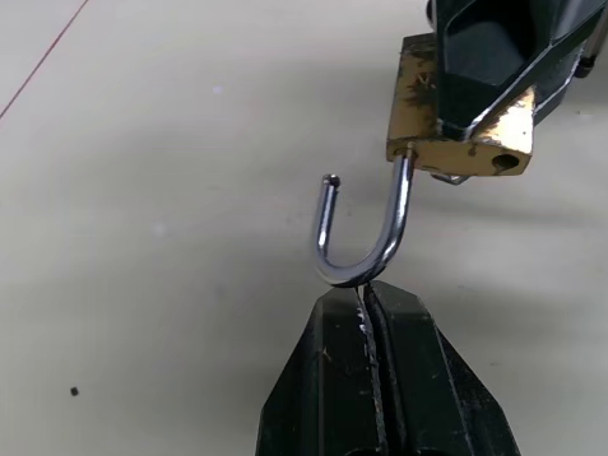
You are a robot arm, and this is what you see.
Need the farther of the point at (x=27, y=87) and the brass padlock at (x=448, y=154) from the camera.
The point at (x=27, y=87).
37 centimetres — is the point at (x=80, y=38) closer than that to the camera? Yes or no?
Yes.
Is the point at (x=83, y=45) more than 70 centimetres from where the picture was taken? Yes or no?
No.
How far is the point at (x=80, y=38) to the brass padlock at (x=448, y=154)?
27.5 centimetres.
Work out whether the point at (x=607, y=228) or the point at (x=310, y=340) is the more distant one.
The point at (x=607, y=228).
Estimate how far from the lens the point at (x=358, y=345) is.
7.1 centimetres.
How far is the point at (x=414, y=138) from where the picture was taken?
8.5 centimetres.
